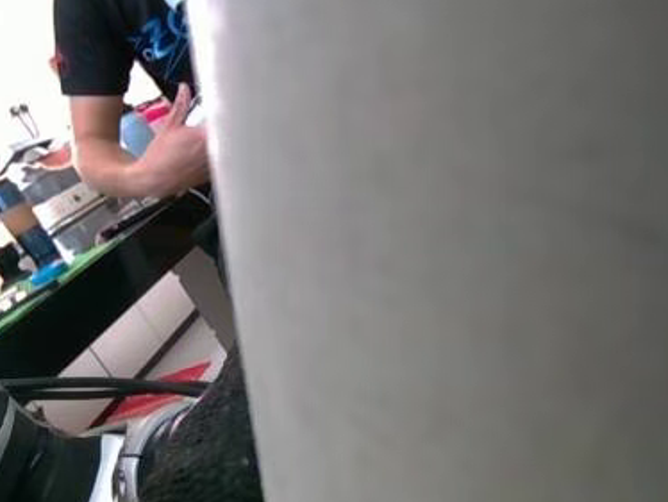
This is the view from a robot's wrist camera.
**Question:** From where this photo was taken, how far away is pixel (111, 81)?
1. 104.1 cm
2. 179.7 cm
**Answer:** 1. 104.1 cm

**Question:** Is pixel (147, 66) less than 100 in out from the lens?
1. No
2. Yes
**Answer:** 2. Yes

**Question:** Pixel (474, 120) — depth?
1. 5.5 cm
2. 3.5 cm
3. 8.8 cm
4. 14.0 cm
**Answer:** 1. 5.5 cm

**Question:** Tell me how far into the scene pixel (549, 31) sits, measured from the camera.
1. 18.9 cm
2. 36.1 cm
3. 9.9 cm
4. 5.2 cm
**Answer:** 4. 5.2 cm

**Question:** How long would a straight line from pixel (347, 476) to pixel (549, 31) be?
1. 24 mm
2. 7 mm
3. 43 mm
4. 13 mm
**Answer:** 3. 43 mm

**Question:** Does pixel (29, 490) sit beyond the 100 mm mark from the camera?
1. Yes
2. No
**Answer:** 1. Yes

